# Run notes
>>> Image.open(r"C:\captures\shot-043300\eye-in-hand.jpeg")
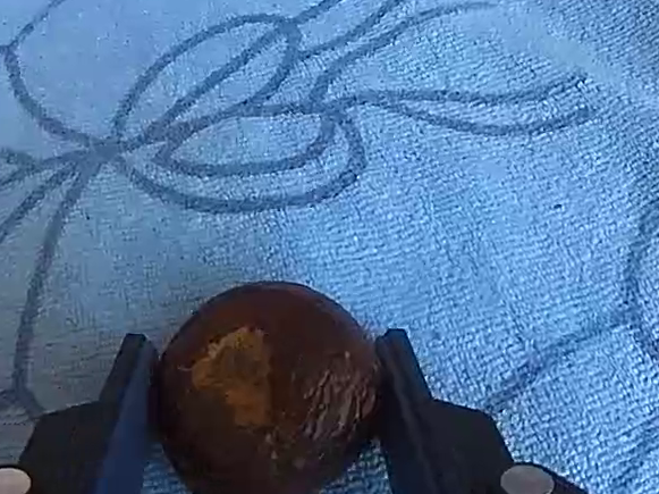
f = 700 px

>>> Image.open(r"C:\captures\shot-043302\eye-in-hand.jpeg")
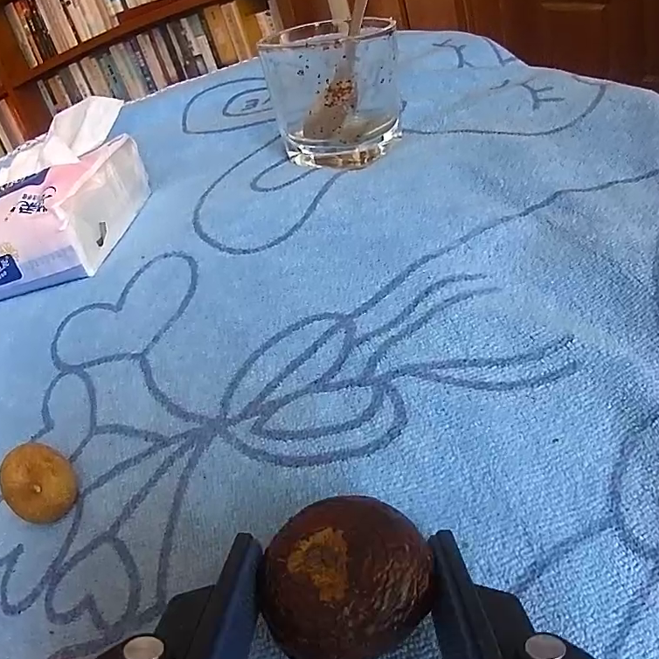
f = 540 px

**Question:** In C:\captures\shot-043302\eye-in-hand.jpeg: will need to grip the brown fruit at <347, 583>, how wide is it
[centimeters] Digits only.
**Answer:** 3.8

